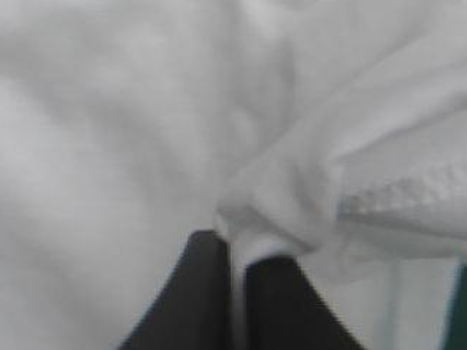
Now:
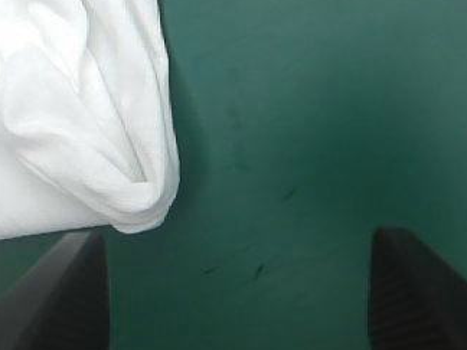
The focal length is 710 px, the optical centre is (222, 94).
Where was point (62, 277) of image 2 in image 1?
on the gripper
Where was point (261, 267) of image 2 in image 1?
out of view
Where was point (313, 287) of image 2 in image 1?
out of view
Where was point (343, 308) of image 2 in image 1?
out of view
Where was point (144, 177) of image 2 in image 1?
out of view
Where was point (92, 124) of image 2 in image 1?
out of view
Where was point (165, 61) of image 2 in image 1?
out of view
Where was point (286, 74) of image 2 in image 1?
out of view
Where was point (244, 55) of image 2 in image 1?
out of view
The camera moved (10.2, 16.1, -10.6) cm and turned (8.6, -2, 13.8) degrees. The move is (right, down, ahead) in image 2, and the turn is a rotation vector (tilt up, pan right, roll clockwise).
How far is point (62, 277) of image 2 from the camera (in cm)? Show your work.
Same point in image 1: it moves with the camera, so can't triangulate
Estimated depth ≈ 10.0 cm
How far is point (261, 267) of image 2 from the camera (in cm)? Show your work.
Same point in image 1: out of view, so can't triangulate
Estimated depth ≈ 26.9 cm
